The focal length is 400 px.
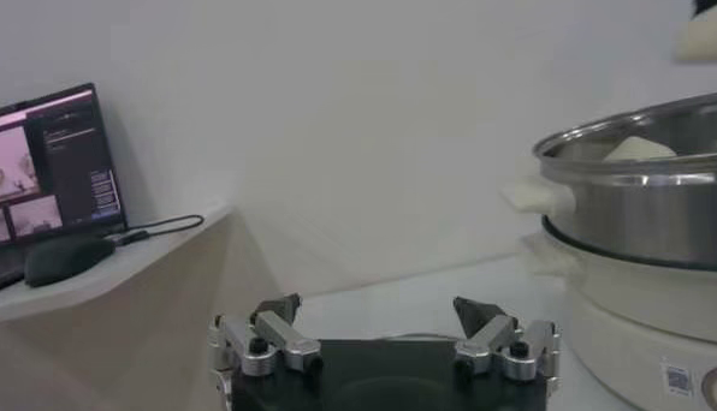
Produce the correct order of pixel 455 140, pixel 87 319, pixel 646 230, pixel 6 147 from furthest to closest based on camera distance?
pixel 87 319
pixel 6 147
pixel 455 140
pixel 646 230

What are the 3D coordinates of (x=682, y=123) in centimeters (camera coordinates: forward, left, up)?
(41.1, -34.0, 8.6)

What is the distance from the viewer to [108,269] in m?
0.425

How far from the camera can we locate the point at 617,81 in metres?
0.603

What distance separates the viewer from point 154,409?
823 mm

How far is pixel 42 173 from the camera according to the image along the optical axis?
0.700m

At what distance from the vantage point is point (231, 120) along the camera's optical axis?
2.238ft

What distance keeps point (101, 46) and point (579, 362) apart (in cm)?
84.5

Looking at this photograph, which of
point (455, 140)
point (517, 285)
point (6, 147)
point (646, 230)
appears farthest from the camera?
point (6, 147)

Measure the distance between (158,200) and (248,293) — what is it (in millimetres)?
239

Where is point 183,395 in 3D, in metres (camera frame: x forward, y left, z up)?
(0.807, 0.360, -0.391)

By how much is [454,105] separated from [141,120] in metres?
0.542

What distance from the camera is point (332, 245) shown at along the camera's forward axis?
0.700 m

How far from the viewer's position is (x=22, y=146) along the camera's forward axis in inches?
27.66

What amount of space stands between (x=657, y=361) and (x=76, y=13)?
0.924 m

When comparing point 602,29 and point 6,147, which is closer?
point 602,29

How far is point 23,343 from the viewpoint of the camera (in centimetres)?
83.3

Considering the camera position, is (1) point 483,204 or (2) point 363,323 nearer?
(2) point 363,323

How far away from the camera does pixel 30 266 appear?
0.419m

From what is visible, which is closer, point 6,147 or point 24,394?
point 6,147

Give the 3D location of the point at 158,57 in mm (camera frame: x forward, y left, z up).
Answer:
(680, 343, 254)

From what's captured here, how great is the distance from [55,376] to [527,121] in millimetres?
1062

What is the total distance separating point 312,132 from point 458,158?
0.246 m
